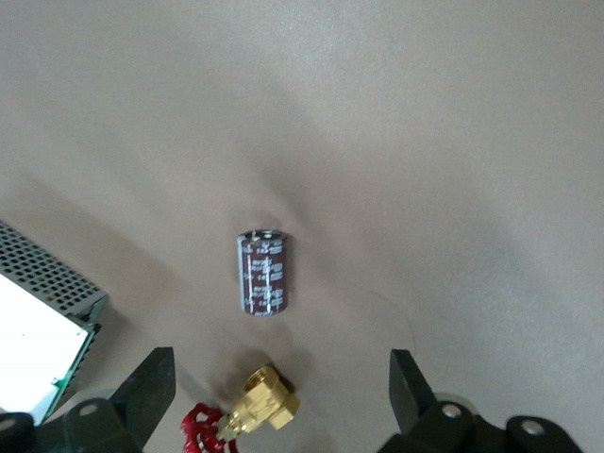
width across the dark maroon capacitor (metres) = 0.027
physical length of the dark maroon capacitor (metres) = 0.052
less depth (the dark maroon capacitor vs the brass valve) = dark maroon capacitor
